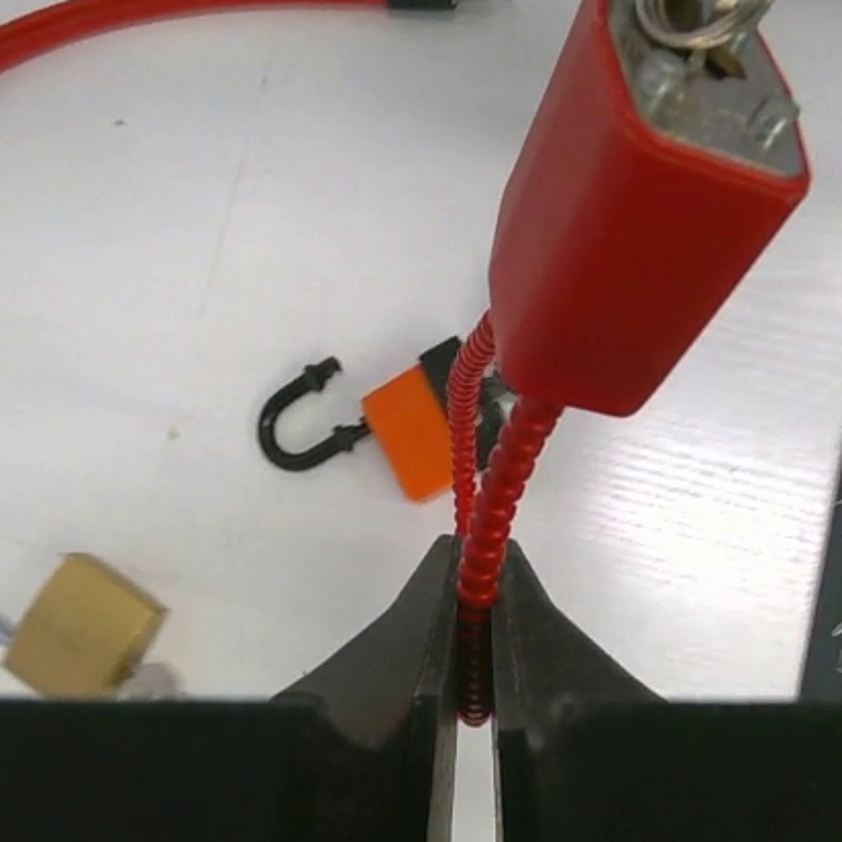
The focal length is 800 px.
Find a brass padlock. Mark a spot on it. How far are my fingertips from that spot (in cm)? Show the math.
Where the fingertips would meet: pixel (474, 552), depth: about 14.9 cm
Brass padlock: pixel (92, 624), depth: about 27.5 cm
Ahead = object depth - fingertip depth = 27.5 - 14.9 = 12.6 cm
Right of the fingertips: about -13.7 cm
Down from the fingertips: about 4.2 cm
Distance = sqrt(ahead^2 + right^2 + down^2) = sqrt(12.6^2 + (-13.7)^2 + 4.2^2) = 19.1 cm
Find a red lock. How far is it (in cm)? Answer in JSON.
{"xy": [659, 176], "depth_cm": 5.9}
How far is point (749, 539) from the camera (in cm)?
27.0
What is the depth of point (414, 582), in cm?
11.7
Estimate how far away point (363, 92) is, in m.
0.303
